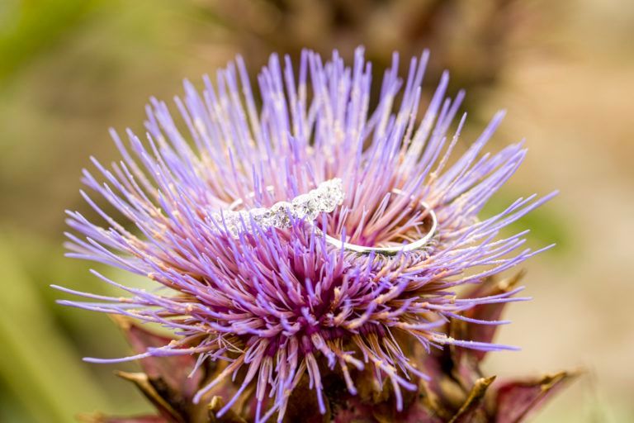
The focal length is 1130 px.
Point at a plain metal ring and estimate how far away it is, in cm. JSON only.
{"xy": [391, 249], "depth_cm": 17.3}
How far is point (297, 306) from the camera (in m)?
0.17
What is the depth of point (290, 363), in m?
0.17
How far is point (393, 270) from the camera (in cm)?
17.4
